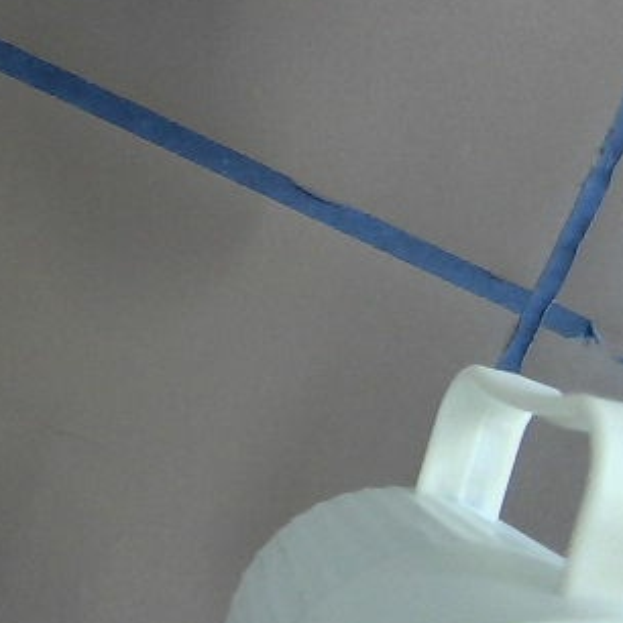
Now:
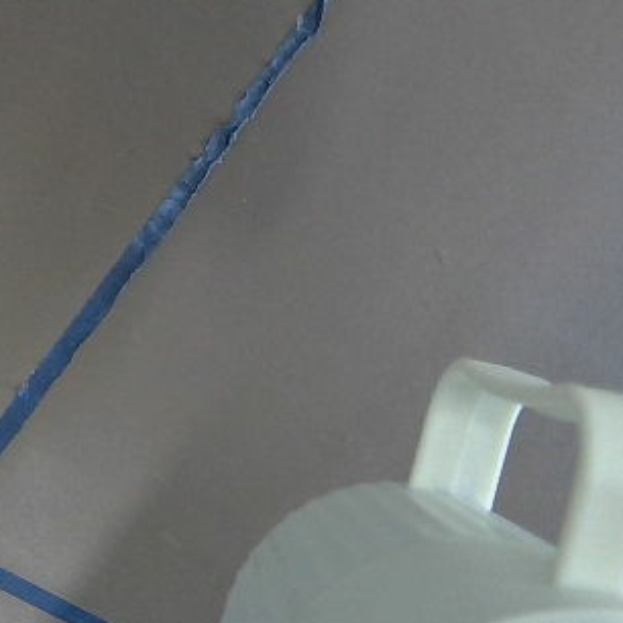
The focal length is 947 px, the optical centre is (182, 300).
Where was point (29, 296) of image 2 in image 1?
out of view
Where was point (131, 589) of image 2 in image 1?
out of view
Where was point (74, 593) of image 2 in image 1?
out of view
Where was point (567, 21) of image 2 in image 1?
out of view
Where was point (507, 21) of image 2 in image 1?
hidden
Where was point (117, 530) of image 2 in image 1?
out of view
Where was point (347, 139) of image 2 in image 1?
out of view
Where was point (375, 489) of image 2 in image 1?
moved
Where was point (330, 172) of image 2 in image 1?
out of view
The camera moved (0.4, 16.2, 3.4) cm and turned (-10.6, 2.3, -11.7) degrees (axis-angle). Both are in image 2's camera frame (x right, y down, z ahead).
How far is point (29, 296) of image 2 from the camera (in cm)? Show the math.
Same point in image 1: out of view, so can't triangulate
Depth by eye ≈ 38.1 cm
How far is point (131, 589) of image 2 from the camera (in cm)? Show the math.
Same point in image 1: out of view, so can't triangulate
Depth by eye ≈ 43.6 cm
